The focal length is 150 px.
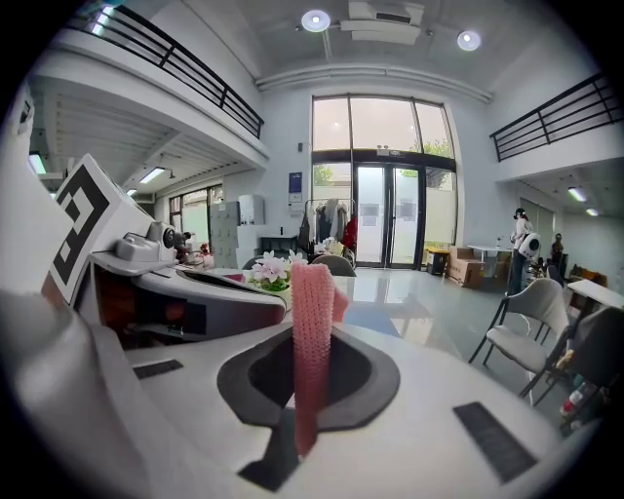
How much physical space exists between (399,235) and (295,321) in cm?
358.2

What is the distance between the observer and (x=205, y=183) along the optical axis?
11.889 ft

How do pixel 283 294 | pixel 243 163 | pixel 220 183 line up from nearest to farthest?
pixel 283 294
pixel 243 163
pixel 220 183

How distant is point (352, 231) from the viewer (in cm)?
287.6

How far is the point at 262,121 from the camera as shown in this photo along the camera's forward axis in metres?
2.941

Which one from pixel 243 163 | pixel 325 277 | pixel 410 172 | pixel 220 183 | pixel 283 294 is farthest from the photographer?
pixel 220 183

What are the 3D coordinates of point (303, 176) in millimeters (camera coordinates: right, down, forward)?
(-252, -1584, 3086)

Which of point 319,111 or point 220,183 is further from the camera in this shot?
point 220,183

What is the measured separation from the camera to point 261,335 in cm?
7.7

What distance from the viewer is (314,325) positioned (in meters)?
0.074

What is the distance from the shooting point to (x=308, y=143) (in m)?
2.953

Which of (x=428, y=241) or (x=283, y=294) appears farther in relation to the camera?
(x=428, y=241)

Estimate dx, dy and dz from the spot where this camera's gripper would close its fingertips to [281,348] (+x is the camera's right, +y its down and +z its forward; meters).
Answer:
(-0.012, 0.004, -0.035)

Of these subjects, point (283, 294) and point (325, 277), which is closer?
point (325, 277)

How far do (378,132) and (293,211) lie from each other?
2.814 metres

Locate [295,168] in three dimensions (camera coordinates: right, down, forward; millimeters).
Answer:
(-434, -1813, 3087)

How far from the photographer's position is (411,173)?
9.330ft

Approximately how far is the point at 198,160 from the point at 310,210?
10.000 feet

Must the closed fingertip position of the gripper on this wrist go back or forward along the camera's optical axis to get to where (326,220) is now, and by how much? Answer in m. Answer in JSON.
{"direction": "forward", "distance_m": 2.792}

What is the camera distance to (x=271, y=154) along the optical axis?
313.2 cm

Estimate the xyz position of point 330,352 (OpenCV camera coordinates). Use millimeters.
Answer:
(9, 64, 78)

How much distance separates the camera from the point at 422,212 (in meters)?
2.856

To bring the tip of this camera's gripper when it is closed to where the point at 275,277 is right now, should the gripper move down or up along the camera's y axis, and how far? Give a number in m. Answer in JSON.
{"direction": "down", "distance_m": 0.032}

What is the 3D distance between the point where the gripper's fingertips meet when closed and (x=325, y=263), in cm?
93.6

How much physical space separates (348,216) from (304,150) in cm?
182.9

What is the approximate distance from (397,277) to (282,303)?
10.257 feet

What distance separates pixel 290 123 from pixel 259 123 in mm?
805
